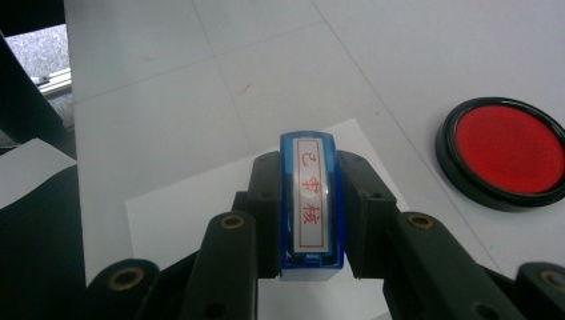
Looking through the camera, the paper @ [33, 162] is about 23.2 cm away.
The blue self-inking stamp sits 8.4 cm from the camera.
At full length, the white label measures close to 3.4 cm.
